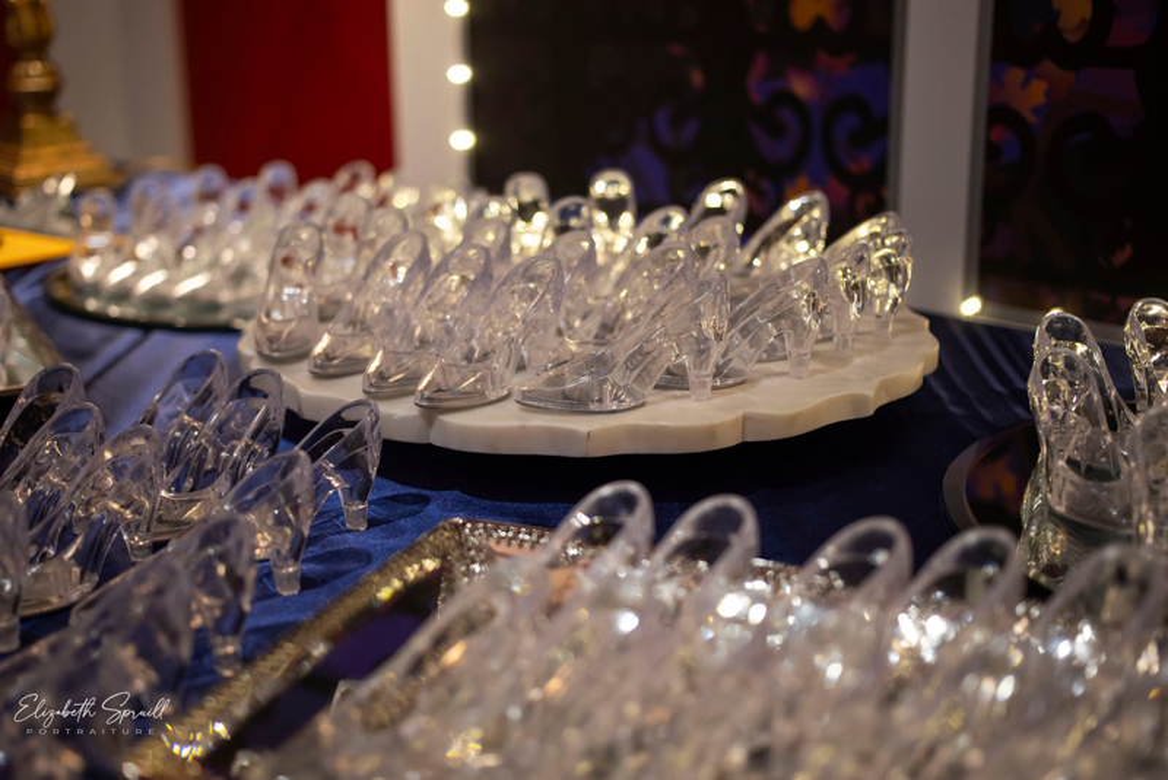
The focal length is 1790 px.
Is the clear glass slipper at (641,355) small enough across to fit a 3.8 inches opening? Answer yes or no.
Yes

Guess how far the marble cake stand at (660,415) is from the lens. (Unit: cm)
73.4

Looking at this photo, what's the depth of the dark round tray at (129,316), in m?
0.978

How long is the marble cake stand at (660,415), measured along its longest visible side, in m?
0.286

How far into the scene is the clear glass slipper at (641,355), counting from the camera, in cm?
74.5

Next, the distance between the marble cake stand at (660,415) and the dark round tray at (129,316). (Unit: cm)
37.4

